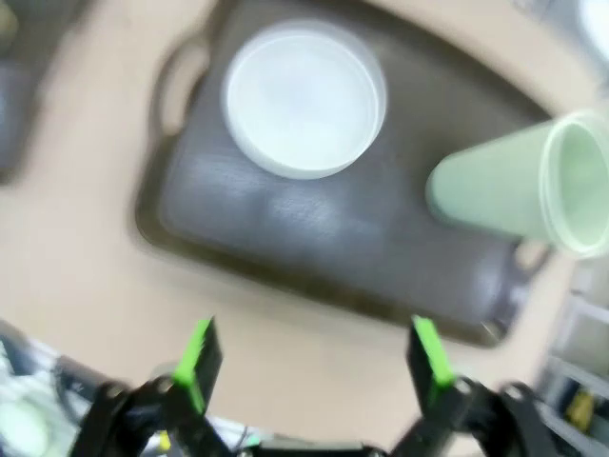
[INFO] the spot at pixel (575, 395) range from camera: 1.300m.
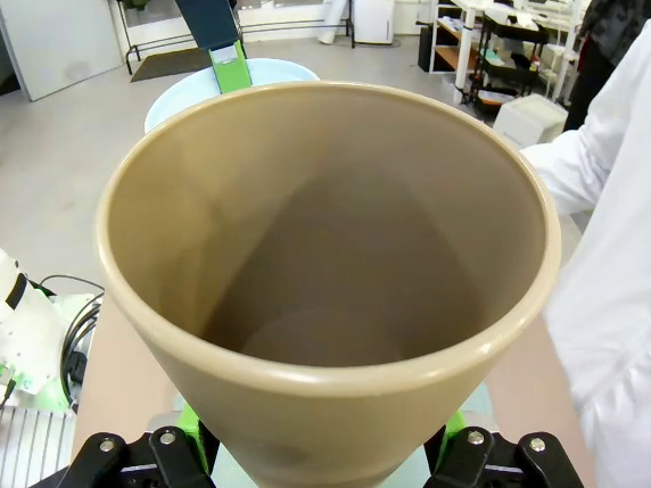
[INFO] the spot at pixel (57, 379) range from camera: 0.564m.
